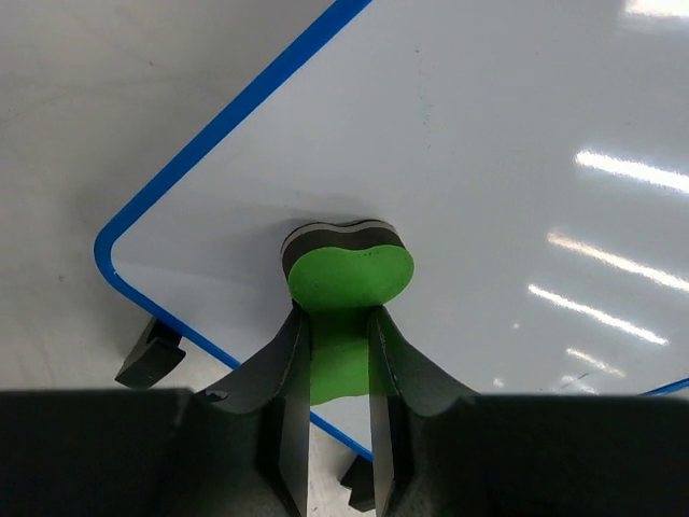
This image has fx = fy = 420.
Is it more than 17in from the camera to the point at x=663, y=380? no
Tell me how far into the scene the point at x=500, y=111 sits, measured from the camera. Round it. 5in
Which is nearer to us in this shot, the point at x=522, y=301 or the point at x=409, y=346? the point at x=409, y=346
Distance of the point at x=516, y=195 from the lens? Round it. 5in
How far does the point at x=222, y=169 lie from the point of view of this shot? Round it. 5in
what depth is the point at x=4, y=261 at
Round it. 6in
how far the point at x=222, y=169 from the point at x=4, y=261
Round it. 4in
